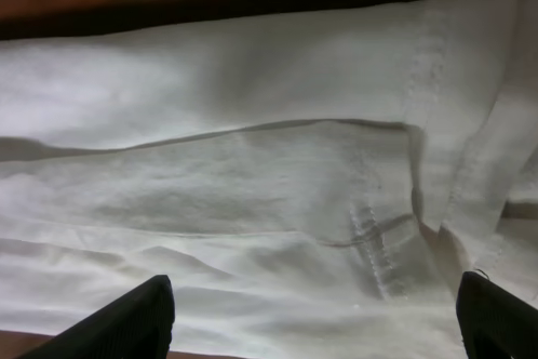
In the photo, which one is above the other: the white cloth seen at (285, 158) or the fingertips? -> the white cloth seen at (285, 158)
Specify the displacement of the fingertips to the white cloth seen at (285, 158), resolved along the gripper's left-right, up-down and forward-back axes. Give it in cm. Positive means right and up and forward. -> [-0.8, +3.1, +2.7]
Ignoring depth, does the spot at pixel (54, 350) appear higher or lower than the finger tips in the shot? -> lower
